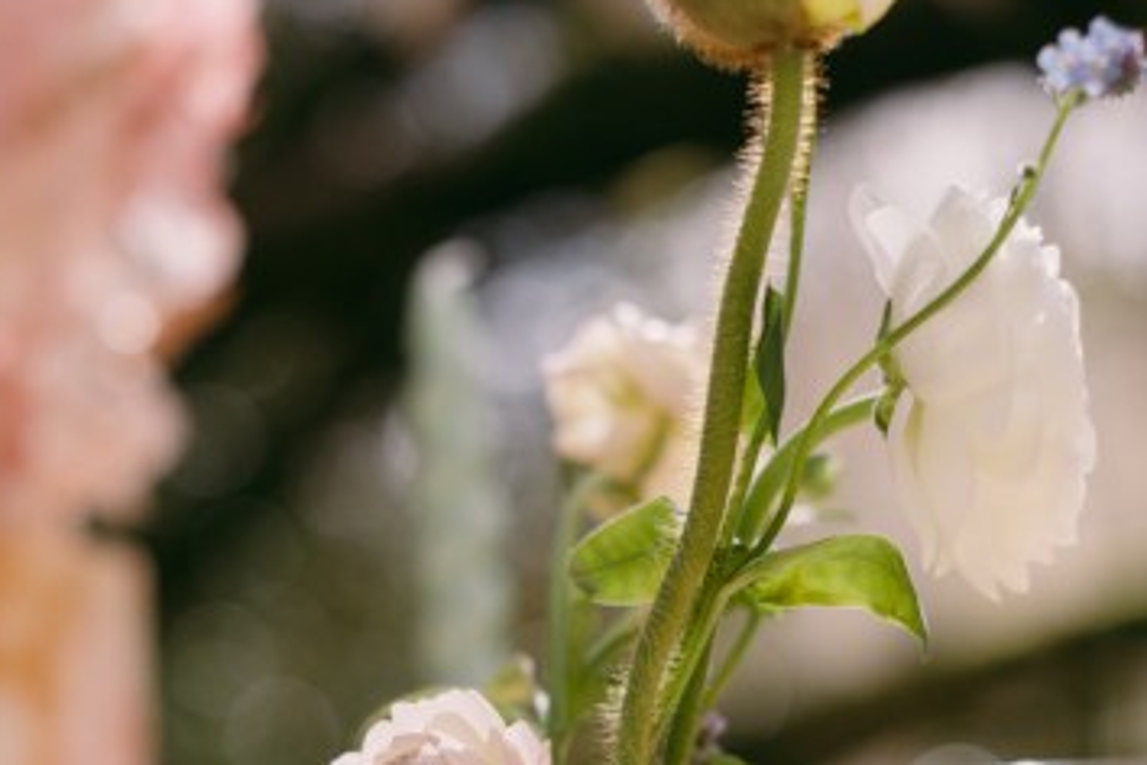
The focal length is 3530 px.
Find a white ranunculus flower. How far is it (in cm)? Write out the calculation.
Location: (983, 390)
Opposite edges: (950, 189), (1019, 591)
Size in the image = √((1019 − 950)² + (591 − 189)²) = 408 px
Real size ≈ 7.0 cm
Depth = focal length × real size / size in the image = 3530 × 7.0 / 408 = 60.6 cm
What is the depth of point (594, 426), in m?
0.707
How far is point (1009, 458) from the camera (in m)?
0.600
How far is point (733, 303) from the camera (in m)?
0.603
